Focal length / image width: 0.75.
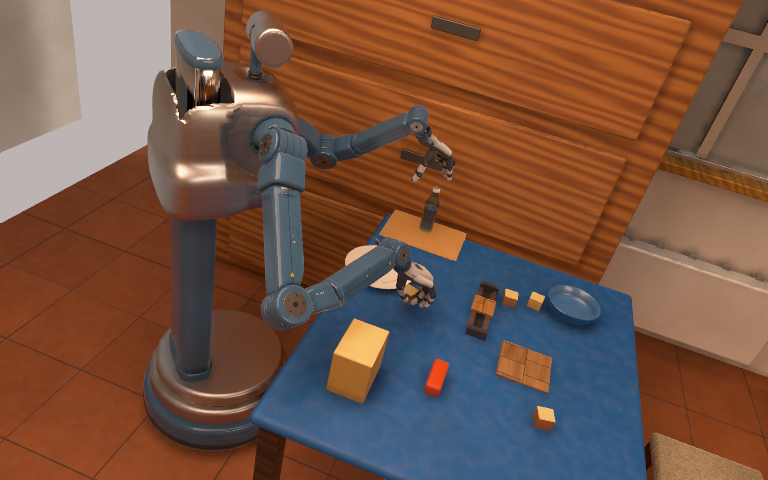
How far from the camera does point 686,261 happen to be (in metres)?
3.179

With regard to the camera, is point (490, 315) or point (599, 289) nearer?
point (490, 315)

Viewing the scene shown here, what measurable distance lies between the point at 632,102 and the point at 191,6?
8.520 ft

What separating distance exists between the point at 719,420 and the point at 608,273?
952mm

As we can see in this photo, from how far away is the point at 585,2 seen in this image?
2.134 m

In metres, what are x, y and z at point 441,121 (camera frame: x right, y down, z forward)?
(0.251, -0.517, 2.525)

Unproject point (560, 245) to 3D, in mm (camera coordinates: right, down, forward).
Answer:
(804, 25, 2636)

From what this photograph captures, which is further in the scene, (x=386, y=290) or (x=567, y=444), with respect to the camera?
(x=386, y=290)

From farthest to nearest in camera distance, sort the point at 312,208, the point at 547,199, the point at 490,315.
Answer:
the point at 312,208 → the point at 547,199 → the point at 490,315

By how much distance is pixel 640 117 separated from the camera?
2.267 metres

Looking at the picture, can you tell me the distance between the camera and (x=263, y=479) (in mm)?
1786

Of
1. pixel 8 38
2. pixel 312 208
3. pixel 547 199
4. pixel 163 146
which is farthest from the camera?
pixel 8 38

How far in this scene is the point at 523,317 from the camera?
7.290ft

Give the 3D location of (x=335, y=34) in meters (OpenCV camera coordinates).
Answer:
(-0.208, -0.881, 2.483)

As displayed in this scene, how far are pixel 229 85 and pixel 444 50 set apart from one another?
1025 mm

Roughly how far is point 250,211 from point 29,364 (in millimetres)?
1227

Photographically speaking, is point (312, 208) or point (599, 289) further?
point (312, 208)

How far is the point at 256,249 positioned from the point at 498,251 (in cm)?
137.2

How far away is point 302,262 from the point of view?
5.274ft

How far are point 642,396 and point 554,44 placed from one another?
1981 millimetres

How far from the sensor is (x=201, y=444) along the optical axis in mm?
2302

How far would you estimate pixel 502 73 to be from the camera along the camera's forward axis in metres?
2.348

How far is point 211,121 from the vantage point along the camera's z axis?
1653mm
